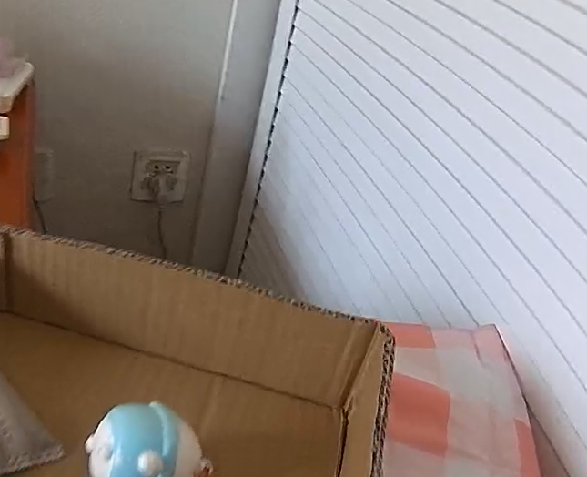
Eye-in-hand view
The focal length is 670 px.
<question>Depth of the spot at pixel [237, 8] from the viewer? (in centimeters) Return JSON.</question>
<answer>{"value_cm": 91.8}</answer>
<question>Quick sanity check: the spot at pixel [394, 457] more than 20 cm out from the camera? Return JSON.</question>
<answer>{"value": true}</answer>
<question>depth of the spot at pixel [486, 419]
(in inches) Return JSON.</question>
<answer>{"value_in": 16.2}</answer>
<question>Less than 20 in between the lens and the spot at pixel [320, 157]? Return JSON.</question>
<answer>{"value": false}</answer>
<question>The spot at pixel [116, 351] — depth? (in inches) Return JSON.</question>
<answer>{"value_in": 14.6}</answer>
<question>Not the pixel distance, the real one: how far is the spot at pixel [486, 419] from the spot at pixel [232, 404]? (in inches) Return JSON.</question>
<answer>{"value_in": 6.7}</answer>
